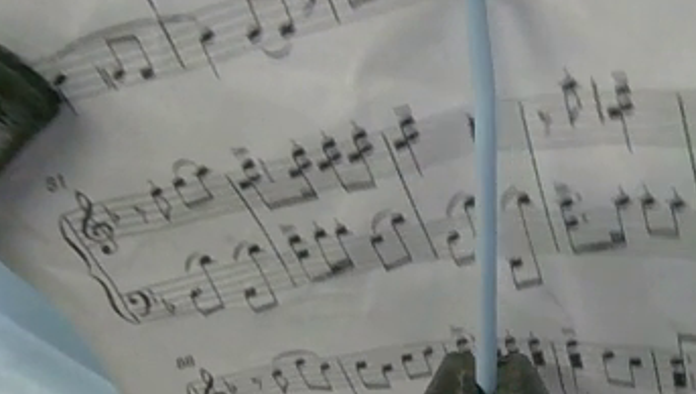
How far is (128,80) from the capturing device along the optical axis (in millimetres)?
133

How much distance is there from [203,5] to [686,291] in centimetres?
7.5

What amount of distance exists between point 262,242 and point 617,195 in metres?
0.058

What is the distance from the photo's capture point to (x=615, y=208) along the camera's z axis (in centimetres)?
11.2

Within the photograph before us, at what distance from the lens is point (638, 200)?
0.110 meters

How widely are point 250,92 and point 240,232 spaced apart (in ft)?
0.083

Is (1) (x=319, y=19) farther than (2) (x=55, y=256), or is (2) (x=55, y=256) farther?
(2) (x=55, y=256)

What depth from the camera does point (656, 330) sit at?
11.8cm

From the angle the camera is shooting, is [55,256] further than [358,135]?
Yes

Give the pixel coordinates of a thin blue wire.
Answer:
[481, 183]

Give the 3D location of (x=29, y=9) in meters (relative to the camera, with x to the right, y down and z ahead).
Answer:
(-0.043, -0.025, 0.132)

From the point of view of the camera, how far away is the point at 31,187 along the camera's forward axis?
0.498 ft

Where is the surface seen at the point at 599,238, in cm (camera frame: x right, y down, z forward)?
(3.4, 0.6, 11.6)

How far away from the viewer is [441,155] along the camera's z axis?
0.123 meters

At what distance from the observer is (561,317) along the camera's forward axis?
12.6 centimetres

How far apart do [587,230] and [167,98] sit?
0.062 meters

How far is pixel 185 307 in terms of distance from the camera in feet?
0.517

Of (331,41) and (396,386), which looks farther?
(396,386)
